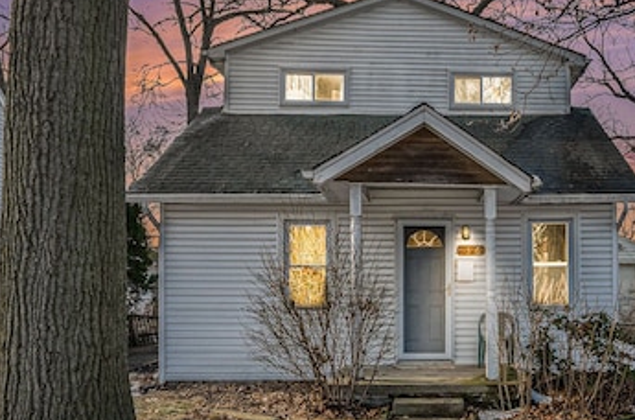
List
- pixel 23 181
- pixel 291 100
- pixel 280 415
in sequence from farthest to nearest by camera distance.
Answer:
pixel 291 100
pixel 280 415
pixel 23 181

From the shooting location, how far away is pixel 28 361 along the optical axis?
18.5 feet

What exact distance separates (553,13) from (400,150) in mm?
3652

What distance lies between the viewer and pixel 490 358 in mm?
9473

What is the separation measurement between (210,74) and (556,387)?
17148mm

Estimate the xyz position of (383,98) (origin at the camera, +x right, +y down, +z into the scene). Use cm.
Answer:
(119, -198, 1269)

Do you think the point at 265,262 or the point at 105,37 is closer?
the point at 105,37

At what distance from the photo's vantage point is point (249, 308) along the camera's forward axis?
11194 mm

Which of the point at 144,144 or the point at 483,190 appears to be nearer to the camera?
the point at 483,190

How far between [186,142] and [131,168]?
19.5m

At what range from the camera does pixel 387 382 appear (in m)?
9.32

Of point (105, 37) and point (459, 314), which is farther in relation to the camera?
point (459, 314)

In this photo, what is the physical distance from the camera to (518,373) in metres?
8.67

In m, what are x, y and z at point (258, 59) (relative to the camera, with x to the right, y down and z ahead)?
(-1.03, -2.68, 12.94)

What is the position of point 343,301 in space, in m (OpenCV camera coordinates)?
(0.35, 1.17, 9.34)

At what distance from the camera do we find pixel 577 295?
10.8m

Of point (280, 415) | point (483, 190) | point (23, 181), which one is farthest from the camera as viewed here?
point (483, 190)

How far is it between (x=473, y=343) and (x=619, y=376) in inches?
129

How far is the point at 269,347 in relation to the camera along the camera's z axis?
9.74 meters

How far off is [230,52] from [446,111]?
13.0ft

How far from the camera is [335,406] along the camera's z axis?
8.55 metres

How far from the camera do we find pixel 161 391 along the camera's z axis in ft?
35.2

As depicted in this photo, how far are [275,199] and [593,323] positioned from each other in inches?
196
